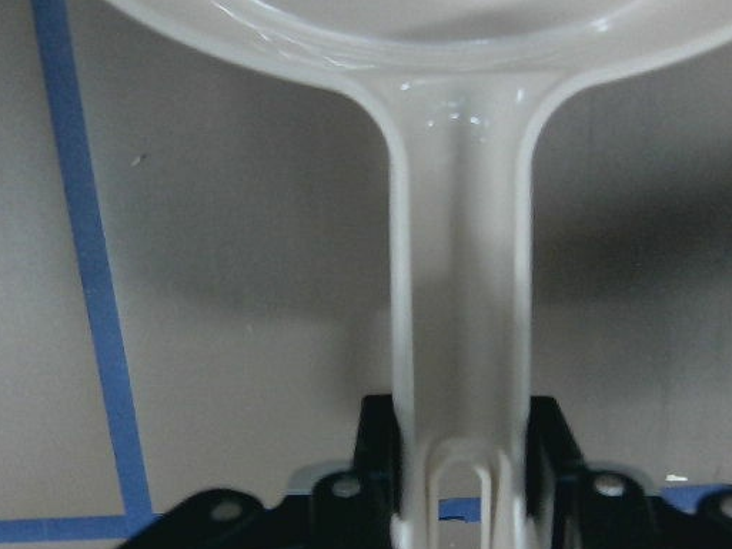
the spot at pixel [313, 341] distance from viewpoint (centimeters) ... 22
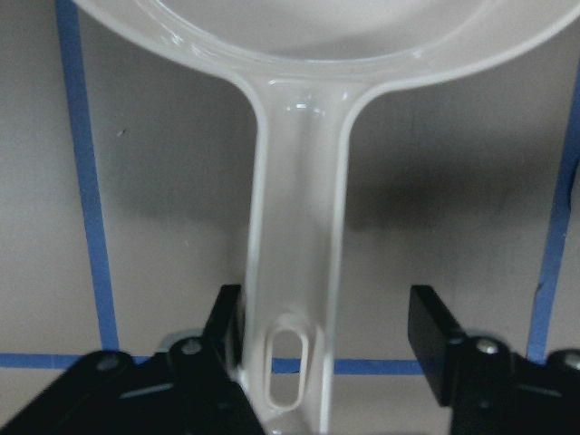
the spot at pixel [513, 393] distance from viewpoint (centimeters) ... 10
